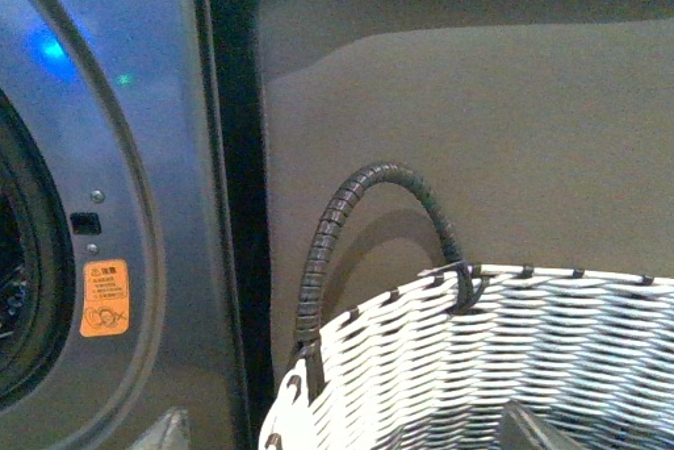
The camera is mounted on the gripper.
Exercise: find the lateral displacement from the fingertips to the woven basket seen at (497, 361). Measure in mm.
right 143 millimeters
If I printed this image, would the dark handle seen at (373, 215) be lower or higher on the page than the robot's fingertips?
higher
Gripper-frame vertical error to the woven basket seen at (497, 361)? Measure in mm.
down 159 millimeters
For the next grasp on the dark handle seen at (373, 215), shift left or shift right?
right
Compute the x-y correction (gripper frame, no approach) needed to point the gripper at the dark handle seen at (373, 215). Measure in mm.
right 48 millimeters, down 56 millimeters
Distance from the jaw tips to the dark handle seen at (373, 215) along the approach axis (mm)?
254 millimeters
